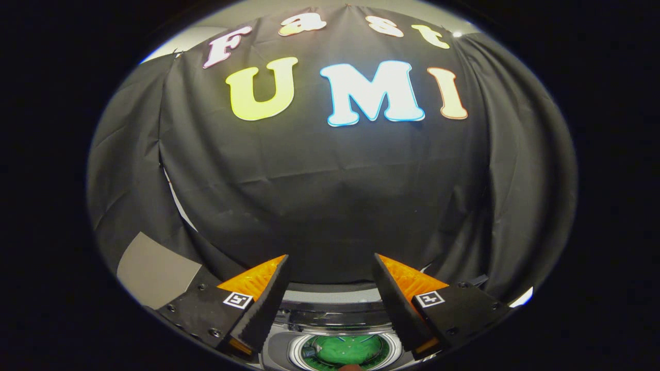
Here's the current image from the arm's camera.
Operator: What's the depth of the point at (215, 95) in this frame? Round it.
Robot: 19 inches
Operator: Work out how far the point at (215, 95) is from the point at (460, 168). Round it.
Robot: 46 inches
Operator: What distance is the point at (323, 181) from the camera at? Round it.
Robot: 25 inches
Operator: Which is closer to where the photo was taken from, the point at (440, 180) or the point at (442, 102)?
Robot: the point at (442, 102)
Operator: If I'm looking through this camera, how far away is the point at (460, 168)? Round it.
Robot: 24 inches
